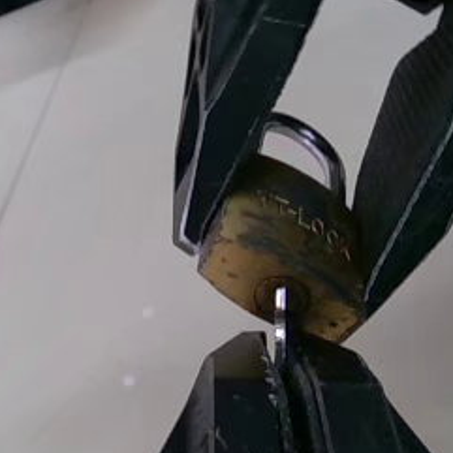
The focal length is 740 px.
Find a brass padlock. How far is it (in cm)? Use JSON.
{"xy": [284, 230], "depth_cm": 10.0}
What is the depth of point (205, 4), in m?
0.107
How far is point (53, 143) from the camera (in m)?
0.448
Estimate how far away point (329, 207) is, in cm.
10.7
